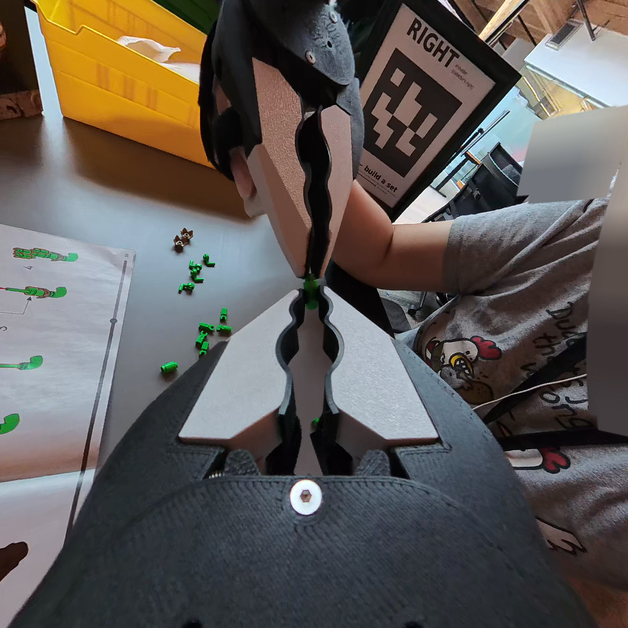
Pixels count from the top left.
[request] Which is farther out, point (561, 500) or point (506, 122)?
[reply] point (506, 122)
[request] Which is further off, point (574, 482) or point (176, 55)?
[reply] point (176, 55)
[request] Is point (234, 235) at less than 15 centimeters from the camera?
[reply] no
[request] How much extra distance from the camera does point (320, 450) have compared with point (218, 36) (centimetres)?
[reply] roughly 13.9 centimeters
